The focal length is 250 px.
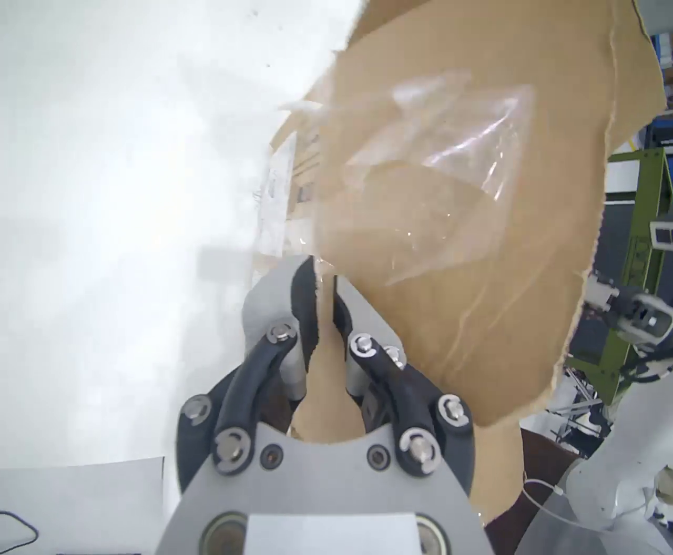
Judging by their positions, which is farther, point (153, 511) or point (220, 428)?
point (153, 511)

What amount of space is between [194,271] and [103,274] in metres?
0.079

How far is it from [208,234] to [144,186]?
72 mm

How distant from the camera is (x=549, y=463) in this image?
0.628 metres

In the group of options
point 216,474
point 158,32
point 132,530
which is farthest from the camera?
point 132,530

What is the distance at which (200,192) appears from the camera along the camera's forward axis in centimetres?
25.4

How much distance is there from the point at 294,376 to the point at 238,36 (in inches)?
13.26

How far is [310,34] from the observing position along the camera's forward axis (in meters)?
0.278

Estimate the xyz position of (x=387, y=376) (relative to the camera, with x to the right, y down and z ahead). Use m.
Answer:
(0.018, 0.029, 0.075)

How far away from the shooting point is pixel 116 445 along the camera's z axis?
253 mm

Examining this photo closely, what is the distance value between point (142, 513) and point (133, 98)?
0.470m

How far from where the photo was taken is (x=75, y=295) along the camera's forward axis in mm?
219

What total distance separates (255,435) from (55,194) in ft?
0.925

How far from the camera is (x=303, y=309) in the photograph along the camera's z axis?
0.100m

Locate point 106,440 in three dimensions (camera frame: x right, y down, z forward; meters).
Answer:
(-0.235, 0.171, 0.248)

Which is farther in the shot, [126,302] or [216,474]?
[126,302]

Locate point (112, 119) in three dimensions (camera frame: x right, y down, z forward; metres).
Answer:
(-0.193, -0.145, 0.210)

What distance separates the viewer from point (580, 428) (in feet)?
8.809

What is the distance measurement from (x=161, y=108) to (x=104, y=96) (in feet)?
0.154

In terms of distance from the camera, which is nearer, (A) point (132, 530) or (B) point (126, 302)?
(B) point (126, 302)

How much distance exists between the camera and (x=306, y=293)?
0.347 feet

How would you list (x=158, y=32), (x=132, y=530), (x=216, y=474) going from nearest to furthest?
(x=216, y=474) < (x=158, y=32) < (x=132, y=530)

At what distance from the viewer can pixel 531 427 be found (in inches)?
89.23
